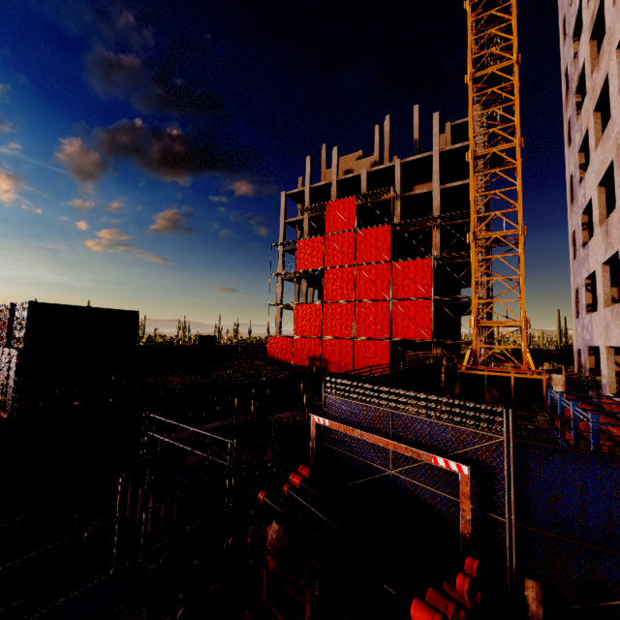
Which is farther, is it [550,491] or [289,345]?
[289,345]

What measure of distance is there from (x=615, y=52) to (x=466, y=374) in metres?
15.1

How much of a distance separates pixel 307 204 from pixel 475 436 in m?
39.2

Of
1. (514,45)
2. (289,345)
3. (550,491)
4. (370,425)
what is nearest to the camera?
(550,491)

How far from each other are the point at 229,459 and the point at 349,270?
2938cm

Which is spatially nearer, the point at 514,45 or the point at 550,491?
the point at 550,491

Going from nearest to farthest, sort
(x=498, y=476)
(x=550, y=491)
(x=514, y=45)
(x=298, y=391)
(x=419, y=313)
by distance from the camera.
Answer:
(x=550, y=491) → (x=498, y=476) → (x=514, y=45) → (x=298, y=391) → (x=419, y=313)

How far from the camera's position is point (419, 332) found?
1168 inches

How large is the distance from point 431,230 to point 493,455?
3201 cm

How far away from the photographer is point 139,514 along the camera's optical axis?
26.1ft

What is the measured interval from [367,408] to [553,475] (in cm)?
312

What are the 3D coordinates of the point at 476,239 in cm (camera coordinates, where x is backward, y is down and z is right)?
(-1861, -422, 997)

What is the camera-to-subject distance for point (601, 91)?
48.3ft

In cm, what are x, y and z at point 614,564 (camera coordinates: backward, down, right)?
(-376, 309, 370)

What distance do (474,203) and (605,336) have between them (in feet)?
33.3

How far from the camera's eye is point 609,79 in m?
13.4

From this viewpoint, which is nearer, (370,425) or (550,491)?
(550,491)

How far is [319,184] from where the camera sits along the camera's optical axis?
40312 mm

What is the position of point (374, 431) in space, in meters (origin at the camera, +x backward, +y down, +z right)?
(-6.31, 2.48, 1.31)

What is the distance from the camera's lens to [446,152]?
3256cm

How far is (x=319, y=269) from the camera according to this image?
36375mm

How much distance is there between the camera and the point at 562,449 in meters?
4.12

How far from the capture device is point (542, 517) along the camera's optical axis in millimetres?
4160
